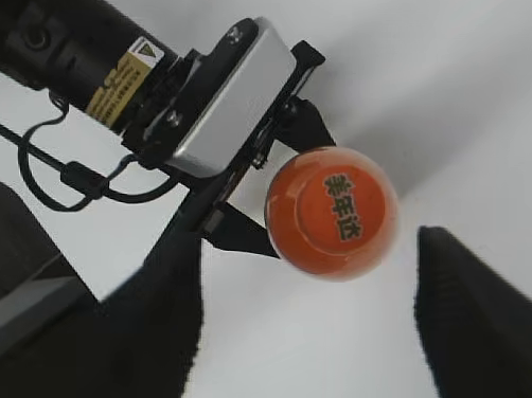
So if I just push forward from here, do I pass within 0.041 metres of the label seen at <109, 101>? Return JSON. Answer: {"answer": false}
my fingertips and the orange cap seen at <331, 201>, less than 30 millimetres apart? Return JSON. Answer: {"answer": false}
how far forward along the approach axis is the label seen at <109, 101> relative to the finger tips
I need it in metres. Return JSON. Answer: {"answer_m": 0.16}
